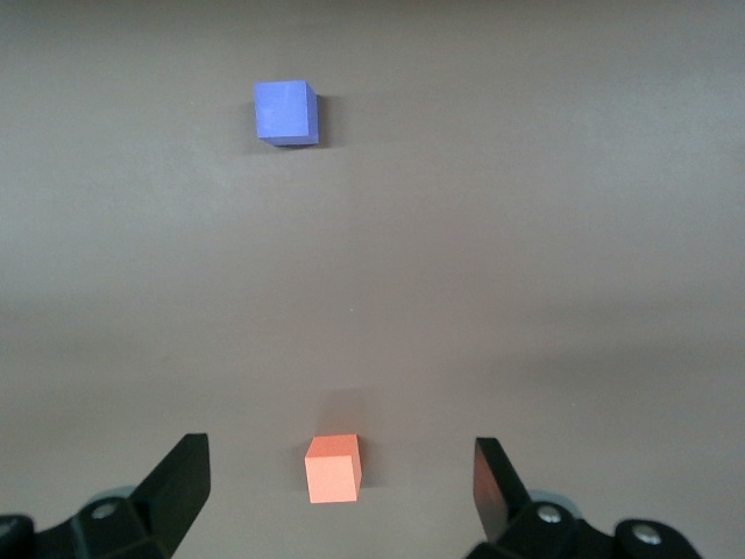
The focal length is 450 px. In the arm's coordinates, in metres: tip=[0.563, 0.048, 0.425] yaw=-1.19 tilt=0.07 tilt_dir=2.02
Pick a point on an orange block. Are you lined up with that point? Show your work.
Orange block: at (332, 459)
Spot straight below the gripper: (388, 287)
Gap right in the picture ≈ -0.070 m
Gap up in the picture ≈ -0.213 m
Picture right, in the arm's axes = (cos(yaw), sin(yaw)) = (cos(-1.19), sin(-1.19)) = (0.372, -0.928)
Picture up, in the arm's axes = (-sin(yaw), cos(yaw)) = (0.928, 0.372)
Move = gap right × picture right + gap up × picture up = -0.070 × (0.372, -0.928) + (-0.213) × (0.928, 0.372) = (-0.224, -0.014) m
Goal = tip + move = (0.563, 0.048) + (-0.224, -0.014) = (0.339, 0.034) m
Distance to move = √((-0.224)² + (-0.014)²) = 0.224 m
Lined up (within 0.02 m)? 0.224 ≥ 0.02, so no
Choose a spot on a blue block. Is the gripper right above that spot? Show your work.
Blue block: at (285, 104)
Spot straight below the gripper: (388, 287)
Gap right in the picture ≈ -0.111 m
Gap up in the picture ≈ 0.216 m
Picture right, in the arm's axes = (cos(yaw), sin(yaw)) = (cos(-1.19), sin(-1.19)) = (0.372, -0.928)
Picture up, in the arm's axes = (-sin(yaw), cos(yaw)) = (0.928, 0.372)
Move = gap right × picture right + gap up × picture up = -0.111 × (0.372, -0.928) + 0.216 × (0.928, 0.372) = (0.159, 0.183) m
Goal = tip + move = (0.563, 0.048) + (0.159, 0.183) = (0.722, 0.231) m
Distance to move = √(0.159² + 0.183²) = 0.242 m
Lined up (within 0.02 m)? 0.242 ≥ 0.02, so no
